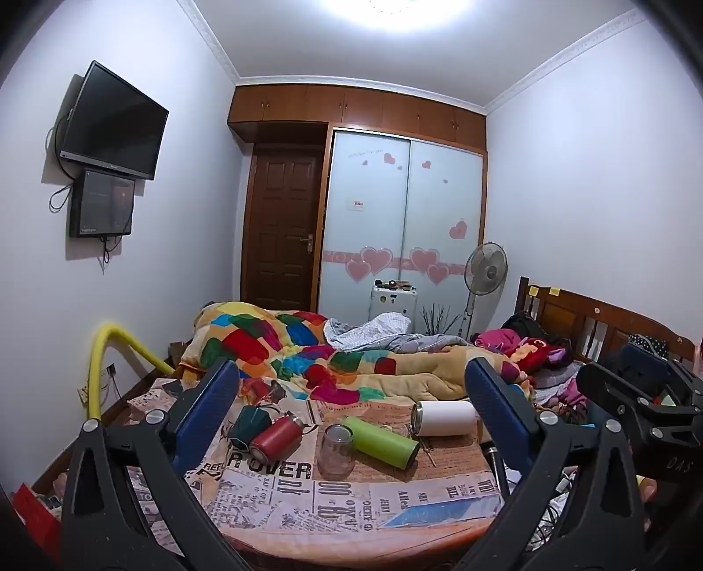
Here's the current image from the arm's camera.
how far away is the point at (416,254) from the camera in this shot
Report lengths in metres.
2.38 m.
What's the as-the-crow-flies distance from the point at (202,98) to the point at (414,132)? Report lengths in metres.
1.86 m.
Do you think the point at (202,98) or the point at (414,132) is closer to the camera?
The point at (202,98).
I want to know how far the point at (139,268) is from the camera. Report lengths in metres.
1.21 m.
